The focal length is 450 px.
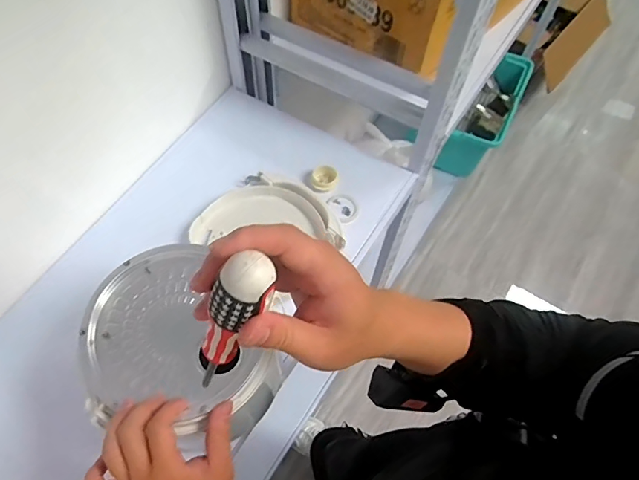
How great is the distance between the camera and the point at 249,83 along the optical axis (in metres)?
0.902

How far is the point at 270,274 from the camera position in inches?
9.61

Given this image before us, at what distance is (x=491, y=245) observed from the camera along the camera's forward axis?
2.059 m

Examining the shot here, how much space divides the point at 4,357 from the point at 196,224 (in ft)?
1.138

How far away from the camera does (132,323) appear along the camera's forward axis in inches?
17.55

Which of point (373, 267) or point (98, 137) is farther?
point (373, 267)

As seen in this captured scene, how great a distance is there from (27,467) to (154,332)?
31.3cm

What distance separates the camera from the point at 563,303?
2076mm

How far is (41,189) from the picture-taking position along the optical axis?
0.721 m

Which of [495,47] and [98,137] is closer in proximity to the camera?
[98,137]

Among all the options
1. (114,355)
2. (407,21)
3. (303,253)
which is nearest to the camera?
(303,253)

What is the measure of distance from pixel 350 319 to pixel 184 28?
681mm

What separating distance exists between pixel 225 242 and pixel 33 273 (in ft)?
2.146

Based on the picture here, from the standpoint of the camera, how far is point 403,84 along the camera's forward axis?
0.789 m

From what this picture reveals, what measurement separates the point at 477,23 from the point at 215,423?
0.560 m

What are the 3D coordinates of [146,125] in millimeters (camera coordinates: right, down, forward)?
(-307, -203, 794)

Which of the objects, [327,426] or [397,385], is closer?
[397,385]

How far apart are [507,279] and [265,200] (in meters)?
1.669

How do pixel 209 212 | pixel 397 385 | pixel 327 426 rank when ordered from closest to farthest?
pixel 397 385 → pixel 209 212 → pixel 327 426

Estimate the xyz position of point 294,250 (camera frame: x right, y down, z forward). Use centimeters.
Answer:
(-1.4, 0.6, 25.3)

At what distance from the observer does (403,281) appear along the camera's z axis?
6.708ft

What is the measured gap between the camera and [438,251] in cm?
201.6

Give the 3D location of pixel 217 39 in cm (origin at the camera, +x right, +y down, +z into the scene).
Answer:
(-18.3, -35.4, 81.7)
